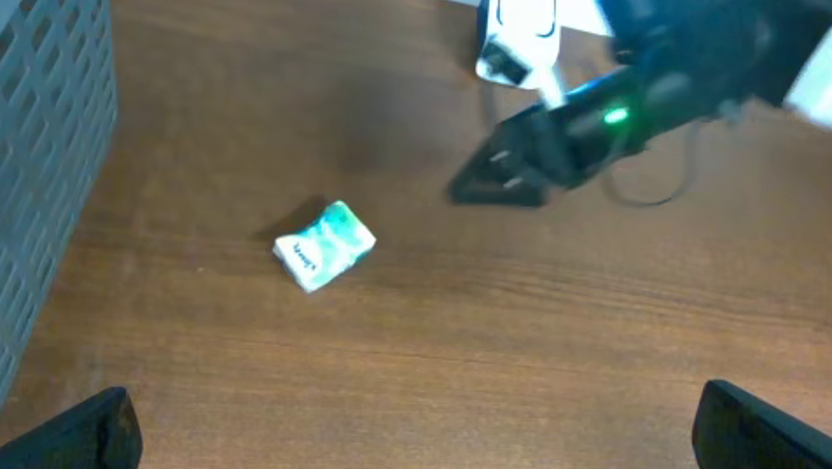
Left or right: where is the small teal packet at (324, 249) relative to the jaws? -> left
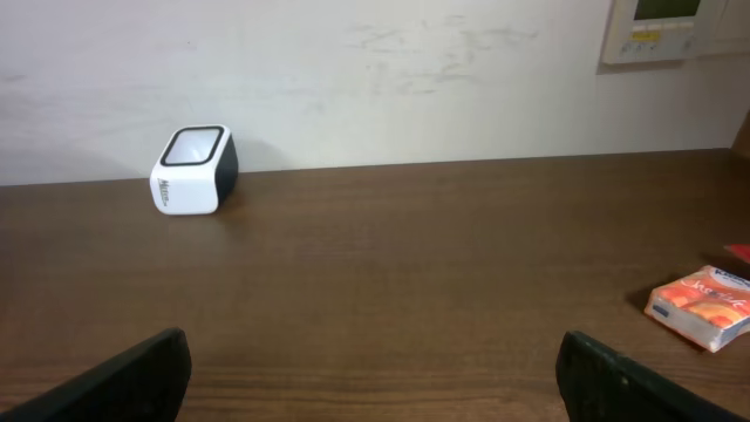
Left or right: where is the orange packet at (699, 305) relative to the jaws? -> right
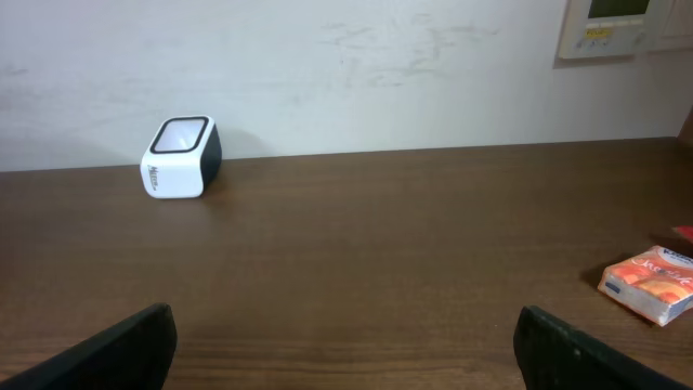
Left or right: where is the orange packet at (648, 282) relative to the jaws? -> right
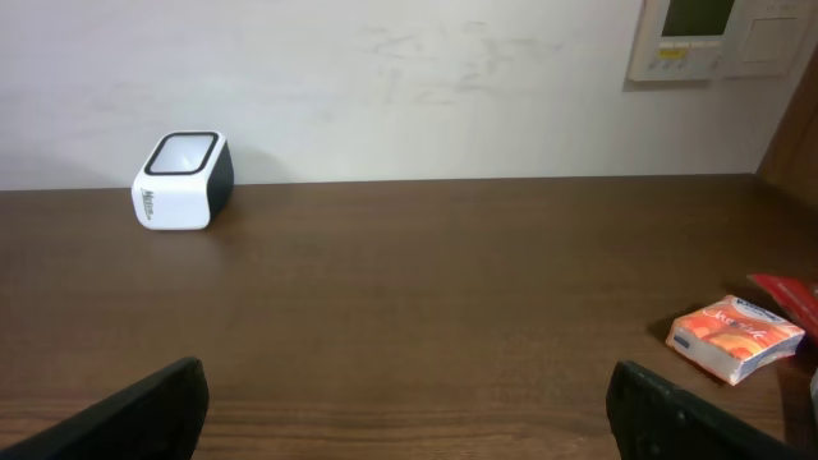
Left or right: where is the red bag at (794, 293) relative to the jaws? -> right
